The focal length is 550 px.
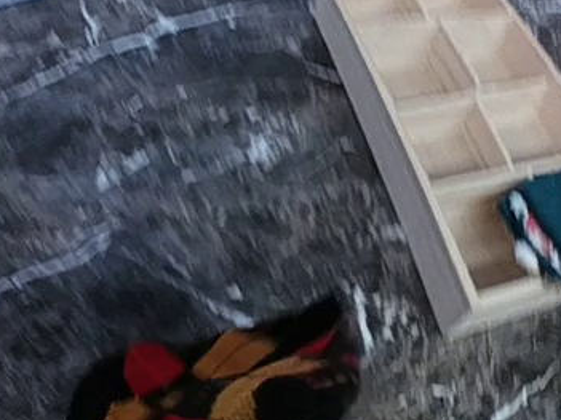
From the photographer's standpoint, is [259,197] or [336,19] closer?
[259,197]

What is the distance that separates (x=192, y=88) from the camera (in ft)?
1.403

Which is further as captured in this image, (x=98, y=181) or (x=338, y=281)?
(x=98, y=181)

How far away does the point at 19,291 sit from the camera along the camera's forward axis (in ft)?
1.092

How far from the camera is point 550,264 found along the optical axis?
29.7cm

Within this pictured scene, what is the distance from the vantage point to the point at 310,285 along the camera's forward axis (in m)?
0.348

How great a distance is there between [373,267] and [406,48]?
0.186 meters

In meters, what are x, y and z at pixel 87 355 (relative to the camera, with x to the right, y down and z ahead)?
(-0.118, 0.090, 0.316)

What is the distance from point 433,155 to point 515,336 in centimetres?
14.6

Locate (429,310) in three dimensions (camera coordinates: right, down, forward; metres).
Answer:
(0.096, 0.065, 0.343)

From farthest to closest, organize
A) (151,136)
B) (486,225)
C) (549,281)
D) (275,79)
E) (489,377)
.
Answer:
(275,79), (151,136), (486,225), (489,377), (549,281)

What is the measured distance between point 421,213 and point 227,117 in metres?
0.167

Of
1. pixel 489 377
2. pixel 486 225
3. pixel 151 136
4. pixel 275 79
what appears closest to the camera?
pixel 489 377

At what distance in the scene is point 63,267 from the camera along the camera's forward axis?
0.344 m

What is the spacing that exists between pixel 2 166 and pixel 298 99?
23.6 cm

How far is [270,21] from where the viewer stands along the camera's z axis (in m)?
0.472

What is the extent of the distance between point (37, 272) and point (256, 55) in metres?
0.249

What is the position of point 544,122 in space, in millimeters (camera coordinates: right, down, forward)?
(217, -70, 412)

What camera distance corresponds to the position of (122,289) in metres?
0.339

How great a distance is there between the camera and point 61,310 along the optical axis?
329 mm

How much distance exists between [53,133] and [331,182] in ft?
0.709

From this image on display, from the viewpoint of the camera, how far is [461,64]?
39.2 cm

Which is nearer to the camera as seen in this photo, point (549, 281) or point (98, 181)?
point (549, 281)
